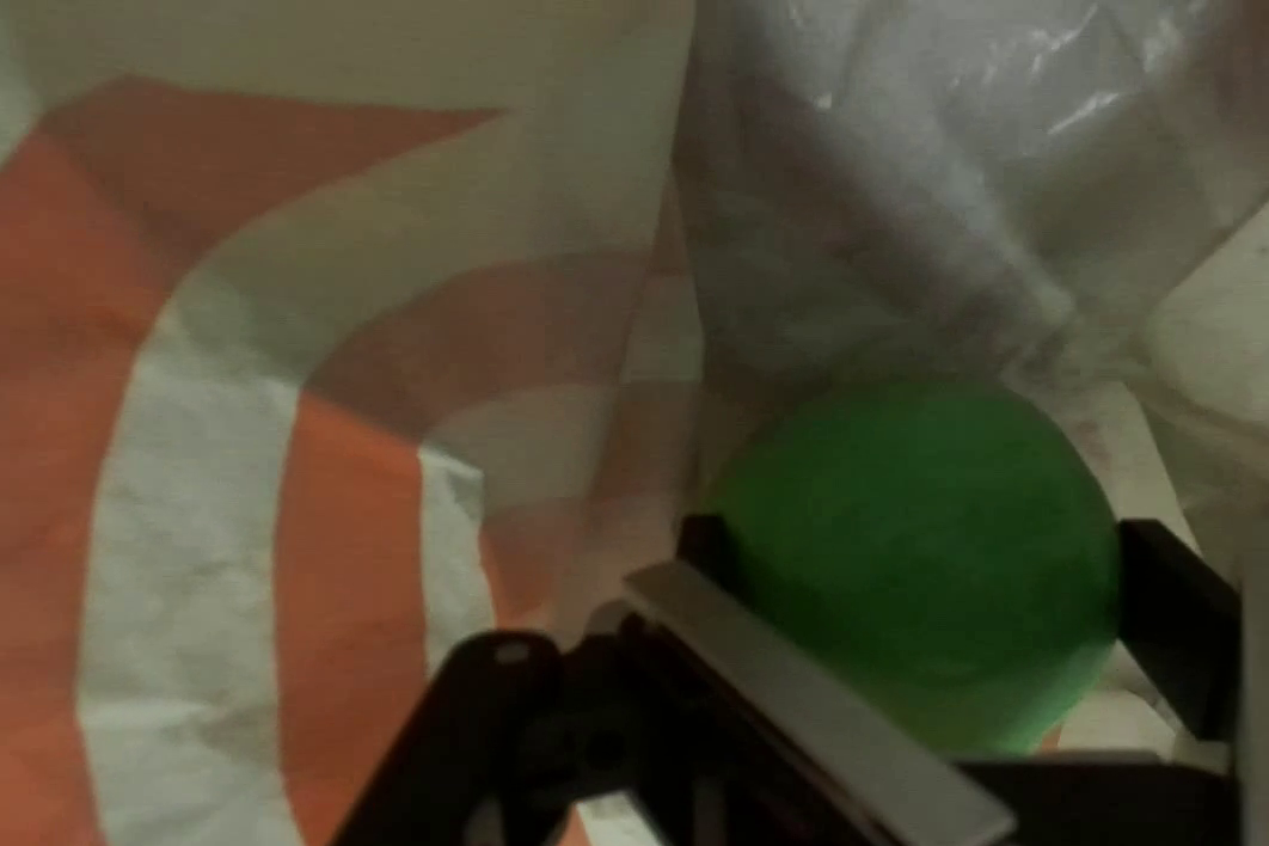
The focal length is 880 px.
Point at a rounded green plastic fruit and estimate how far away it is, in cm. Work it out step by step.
Location: (912, 506)
Edge pixels: (782, 421), (1099, 670)
Apparent size = √((1099 − 782)² + (670 − 421)²) = 403 px
Physical size ≈ 6.7 cm
Depth = focal length × physical size / apparent size = 880 × 6.7 / 403 = 14.6 cm
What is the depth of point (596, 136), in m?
0.152
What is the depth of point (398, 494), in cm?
17.4
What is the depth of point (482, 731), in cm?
9.1
